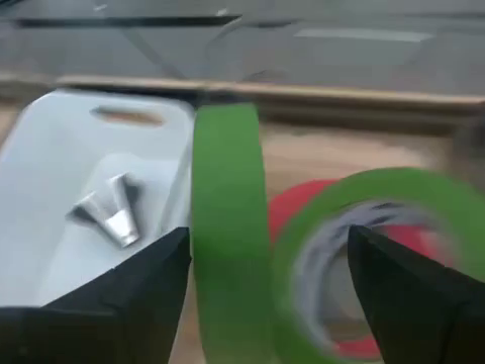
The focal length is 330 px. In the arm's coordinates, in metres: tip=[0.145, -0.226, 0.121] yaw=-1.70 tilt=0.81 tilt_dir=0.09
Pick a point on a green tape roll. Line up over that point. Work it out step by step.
Green tape roll: pixel (226, 228)
Going straight down, the gripper lands at: (292, 278)
Error right in the picture ~ -0.011 m
Error up in the picture ~ 0.000 m
Picture right, in the arm's axes = (cos(yaw), sin(yaw)) = (cos(-1.70), sin(-1.70)) = (-0.129, -0.992)
Picture up, in the arm's axes = (-sin(yaw), cos(yaw)) = (0.992, -0.129)
Move = error right * picture right + error up * picture up = -0.011 * (-0.129, -0.992) + 0.000 * (0.992, -0.129) = (0.001, 0.011) m
New position = tip + move = (0.145, -0.226) + (0.001, 0.011) = (0.146, -0.215) m
Length of the move = sqrt(0.001**2 + 0.011**2) = 0.011 m
Lined up before moving (within 0.02 m)? 0.011 < 0.02, so yes
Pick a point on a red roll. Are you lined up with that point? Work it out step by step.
Red roll: pixel (284, 204)
Going straight down, the gripper lands at: (292, 278)
Error right in the picture ~ -0.002 m
Error up in the picture ~ 0.049 m
Picture right, in the arm's axes = (cos(yaw), sin(yaw)) = (cos(-1.70), sin(-1.70)) = (-0.129, -0.992)
Picture up, in the arm's axes = (-sin(yaw), cos(yaw)) = (0.992, -0.129)
Move = error right * picture right + error up * picture up = -0.002 * (-0.129, -0.992) + 0.049 * (0.992, -0.129) = (0.049, -0.004) m
New position = tip + move = (0.145, -0.226) + (0.049, -0.004) = (0.194, -0.230) m
Length of the move = sqrt(0.049**2 + (-0.004)**2) = 0.049 m
Lined up (within 0.02 m)? 0.049 >= 0.02, so no
